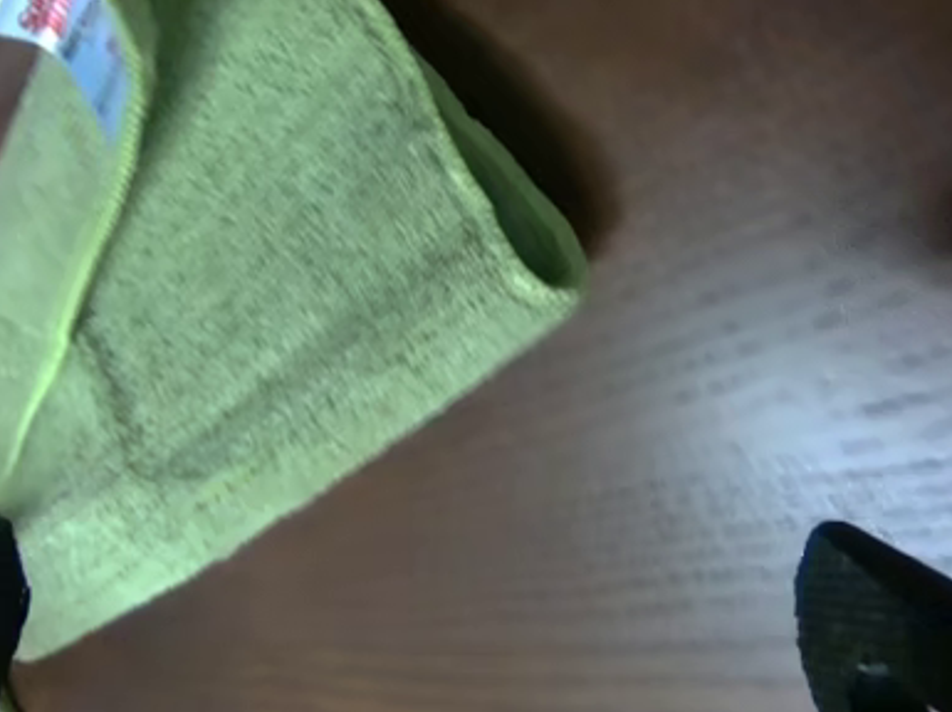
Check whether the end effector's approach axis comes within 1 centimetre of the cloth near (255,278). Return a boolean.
False
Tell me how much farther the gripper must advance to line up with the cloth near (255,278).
It's 9.6 centimetres.
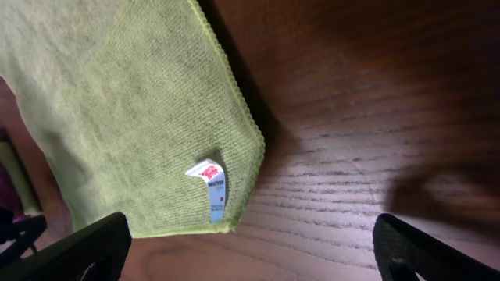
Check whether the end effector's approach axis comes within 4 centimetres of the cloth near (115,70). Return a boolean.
False
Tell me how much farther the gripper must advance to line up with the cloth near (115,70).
It's 10.7 centimetres.
